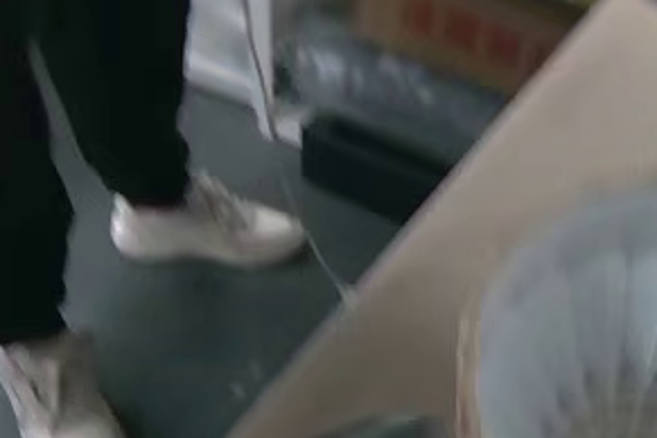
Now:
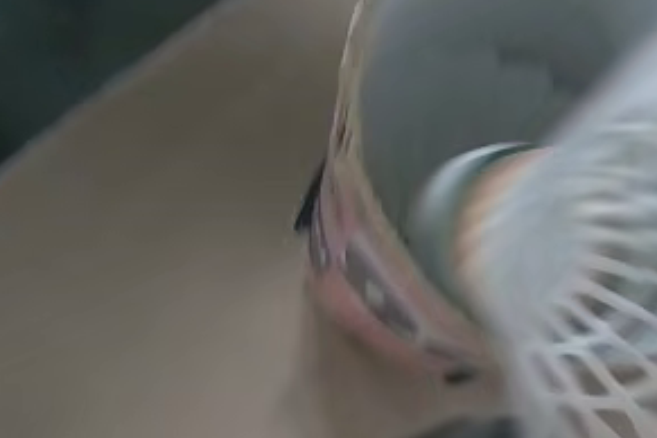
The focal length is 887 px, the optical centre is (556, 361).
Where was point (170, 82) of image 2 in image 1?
[323, 375]
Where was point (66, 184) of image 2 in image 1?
out of view
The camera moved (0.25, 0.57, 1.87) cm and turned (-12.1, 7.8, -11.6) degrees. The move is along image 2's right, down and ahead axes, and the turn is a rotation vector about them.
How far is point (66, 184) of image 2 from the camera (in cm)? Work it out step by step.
In image 1: out of view, so can't triangulate
Estimated depth: about 21.9 cm
